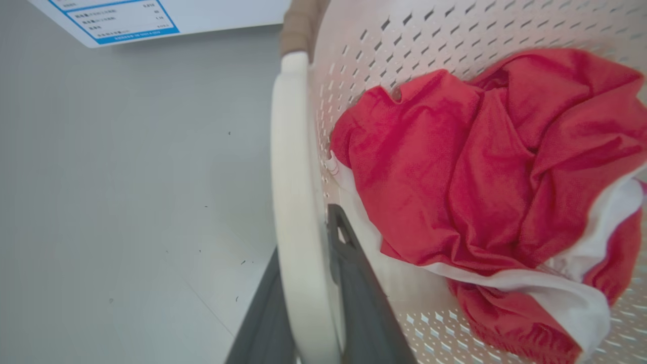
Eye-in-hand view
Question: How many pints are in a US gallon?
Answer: There are 8 pints in a US gallon.

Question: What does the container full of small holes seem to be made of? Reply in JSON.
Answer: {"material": "plastic"}

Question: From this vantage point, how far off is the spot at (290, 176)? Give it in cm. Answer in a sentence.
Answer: The spot at (290, 176) lies at roughly 6.0cm from the camera.

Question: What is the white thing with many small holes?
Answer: A laundry basket

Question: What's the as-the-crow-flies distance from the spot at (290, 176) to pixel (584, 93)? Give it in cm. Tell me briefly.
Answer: Straight-line distance, the spot at (290, 176) to pixel (584, 93): 20.2cm.

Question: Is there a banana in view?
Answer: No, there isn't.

